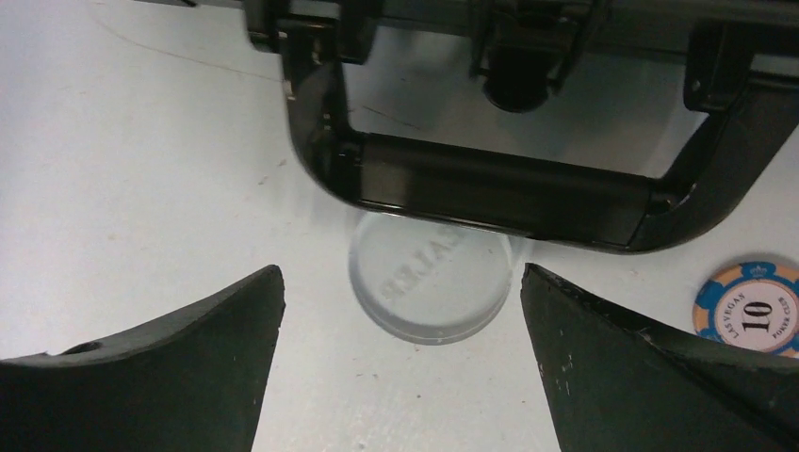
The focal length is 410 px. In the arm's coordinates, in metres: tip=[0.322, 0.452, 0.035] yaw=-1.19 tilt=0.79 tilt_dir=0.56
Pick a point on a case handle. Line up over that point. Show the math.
Case handle: pixel (499, 193)
Where the gripper would land: (408, 266)
Error right in the picture ≈ 0.034 m
Error up in the picture ≈ 0.031 m
Picture right, in the arm's axes = (cos(yaw), sin(yaw)) = (cos(-1.19), sin(-1.19)) = (0.372, -0.928)
Picture up, in the arm's axes = (-sin(yaw), cos(yaw)) = (0.928, 0.372)
Move = error right · picture right + error up · picture up = 0.034 · (0.372, -0.928) + 0.031 · (0.928, 0.372) = (0.041, -0.020) m
Goal = tip + move = (0.322, 0.452) + (0.041, -0.020) = (0.363, 0.432) m
Distance to move = √(0.041² + (-0.020)²) = 0.046 m
Lined up before moving (within 0.02 m)? 0.046 ≥ 0.02, so no
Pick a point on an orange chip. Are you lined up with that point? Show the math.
Orange chip: pixel (754, 306)
Where the gripper would land: (408, 266)
Error right in the picture ≈ 0.128 m
Error up in the picture ≈ -0.011 m
Picture right, in the arm's axes = (cos(yaw), sin(yaw)) = (cos(-1.19), sin(-1.19)) = (0.372, -0.928)
Picture up, in the arm's axes = (-sin(yaw), cos(yaw)) = (0.928, 0.372)
Move = error right · picture right + error up · picture up = 0.128 · (0.372, -0.928) + (-0.011) · (0.928, 0.372) = (0.037, -0.123) m
Goal = tip + move = (0.322, 0.452) + (0.037, -0.123) = (0.359, 0.329) m
Distance to move = √(0.037² + (-0.123)²) = 0.128 m
Lined up (within 0.02 m)? 0.128 ≥ 0.02, so no
